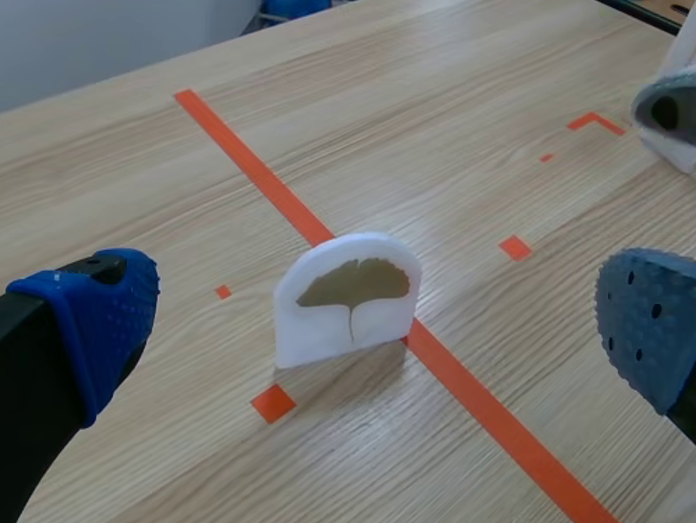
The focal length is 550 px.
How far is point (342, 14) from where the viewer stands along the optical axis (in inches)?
25.04

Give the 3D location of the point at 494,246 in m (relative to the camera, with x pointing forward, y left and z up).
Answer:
(0.417, -0.110, 0.012)

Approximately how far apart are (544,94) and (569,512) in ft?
1.334

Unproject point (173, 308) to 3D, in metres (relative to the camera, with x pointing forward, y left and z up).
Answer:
(0.364, 0.117, -0.032)

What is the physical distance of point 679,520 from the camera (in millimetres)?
296

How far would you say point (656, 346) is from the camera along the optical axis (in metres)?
0.096

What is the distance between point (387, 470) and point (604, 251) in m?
0.242

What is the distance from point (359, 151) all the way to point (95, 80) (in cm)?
89.6

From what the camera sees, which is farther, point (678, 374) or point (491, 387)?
point (491, 387)

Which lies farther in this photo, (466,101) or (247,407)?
(466,101)

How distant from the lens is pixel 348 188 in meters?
0.449

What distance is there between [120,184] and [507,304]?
312 mm

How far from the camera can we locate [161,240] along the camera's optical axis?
15.81 inches

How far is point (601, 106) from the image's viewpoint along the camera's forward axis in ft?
1.794

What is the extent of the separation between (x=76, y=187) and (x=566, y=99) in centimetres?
46.5

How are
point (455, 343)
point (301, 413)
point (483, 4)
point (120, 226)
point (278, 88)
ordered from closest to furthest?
point (301, 413), point (455, 343), point (120, 226), point (278, 88), point (483, 4)

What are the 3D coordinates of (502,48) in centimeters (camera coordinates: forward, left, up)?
(60.9, -17.2, 23.8)

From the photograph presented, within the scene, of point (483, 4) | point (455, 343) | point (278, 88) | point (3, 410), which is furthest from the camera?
point (483, 4)

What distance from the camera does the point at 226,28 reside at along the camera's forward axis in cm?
168.5

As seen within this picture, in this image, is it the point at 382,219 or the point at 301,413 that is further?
the point at 382,219

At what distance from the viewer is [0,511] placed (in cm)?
7.6

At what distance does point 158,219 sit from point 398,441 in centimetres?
24.1

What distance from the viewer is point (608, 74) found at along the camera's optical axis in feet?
1.925
